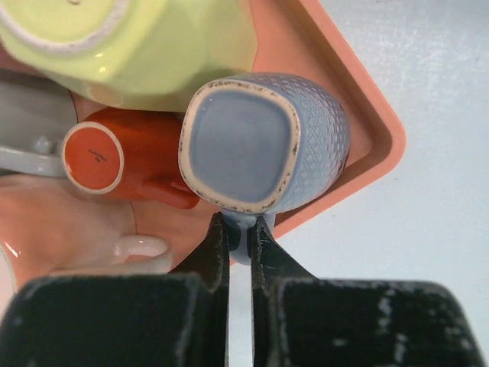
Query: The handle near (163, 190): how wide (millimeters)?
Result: Close to 15 mm.
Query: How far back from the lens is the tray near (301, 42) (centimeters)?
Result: 17.6 cm or so.
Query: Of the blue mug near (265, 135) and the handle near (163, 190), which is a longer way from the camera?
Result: The handle is more distant.
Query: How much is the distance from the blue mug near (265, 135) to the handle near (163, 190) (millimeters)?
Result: That's roughly 91 mm.
